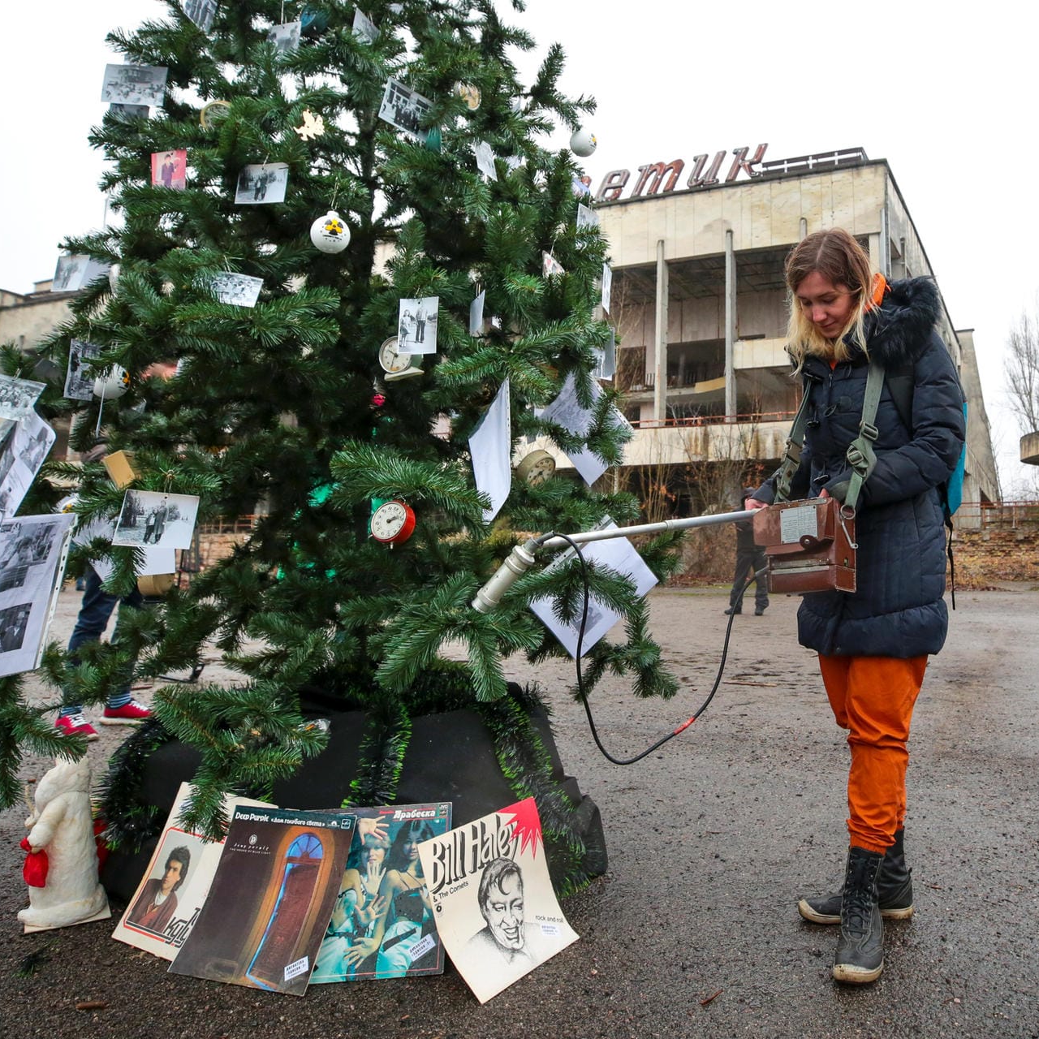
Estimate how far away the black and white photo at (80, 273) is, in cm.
241.2
